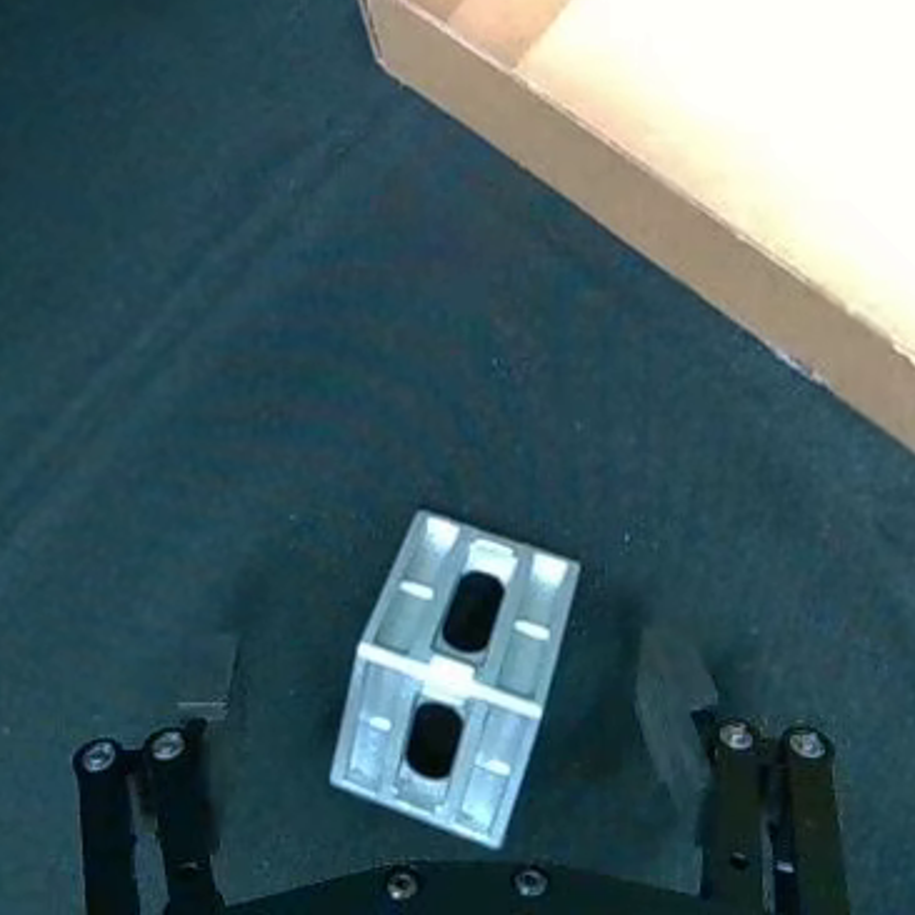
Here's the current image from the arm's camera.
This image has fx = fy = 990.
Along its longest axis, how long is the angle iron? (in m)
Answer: 0.05
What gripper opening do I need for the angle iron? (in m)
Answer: 0.03
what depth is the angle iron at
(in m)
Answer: 0.17
